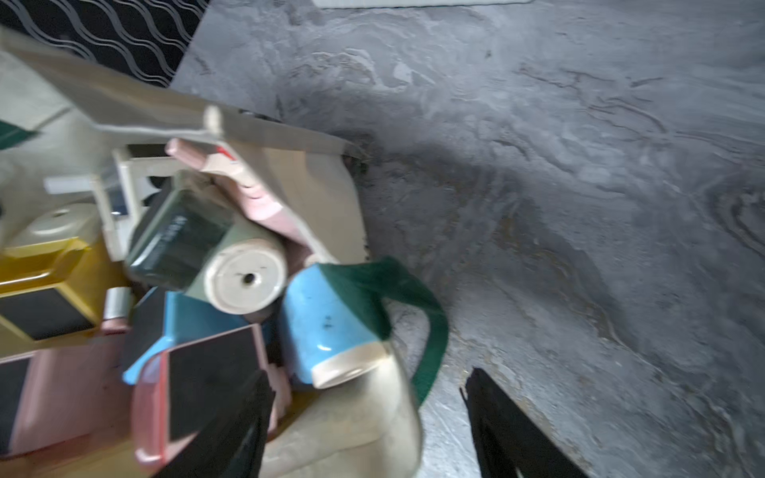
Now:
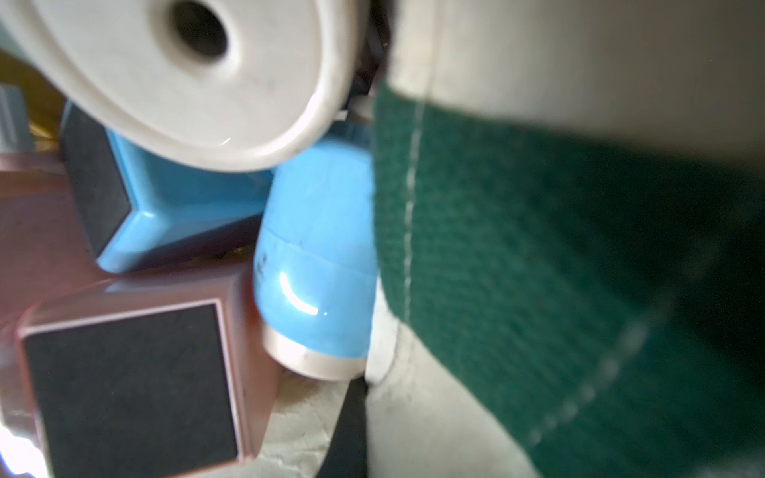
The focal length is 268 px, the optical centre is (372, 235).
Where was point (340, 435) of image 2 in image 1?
on the gripper
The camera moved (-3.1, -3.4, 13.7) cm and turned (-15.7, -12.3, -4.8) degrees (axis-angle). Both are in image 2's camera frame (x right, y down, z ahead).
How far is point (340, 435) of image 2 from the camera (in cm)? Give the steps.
In image 1: it moves with the camera, so can't triangulate
Estimated depth ≈ 6.5 cm
